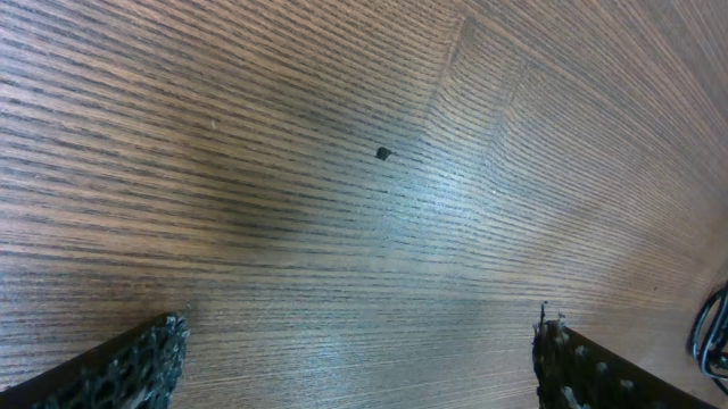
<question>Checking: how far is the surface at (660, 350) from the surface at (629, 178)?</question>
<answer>Somewhere around 10.0 in.</answer>
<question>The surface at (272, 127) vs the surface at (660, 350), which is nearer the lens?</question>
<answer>That would be the surface at (272, 127).</answer>
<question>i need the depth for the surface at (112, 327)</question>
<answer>I'd estimate 3.7 in.</answer>
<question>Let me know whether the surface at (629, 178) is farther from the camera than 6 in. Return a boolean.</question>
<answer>true</answer>
